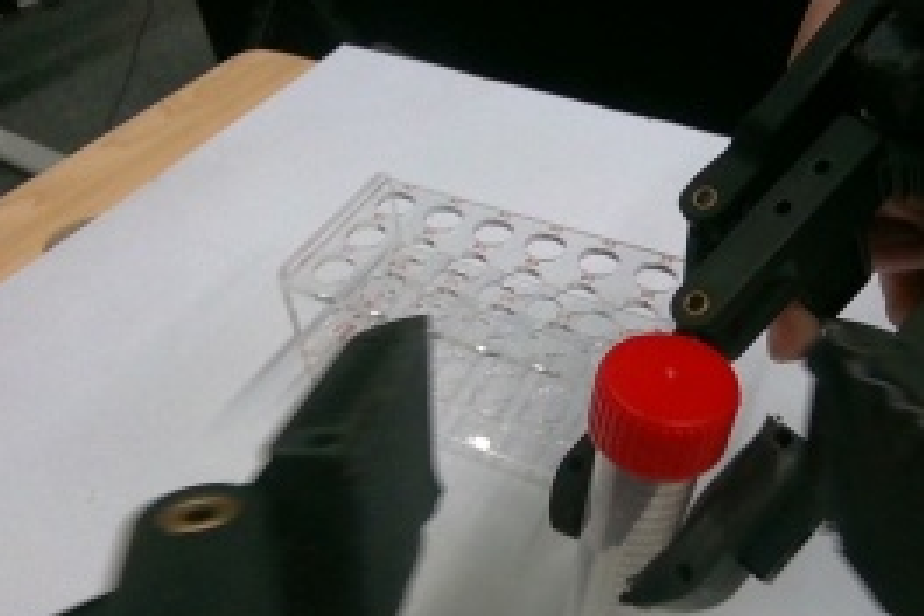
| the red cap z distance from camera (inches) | 4 |
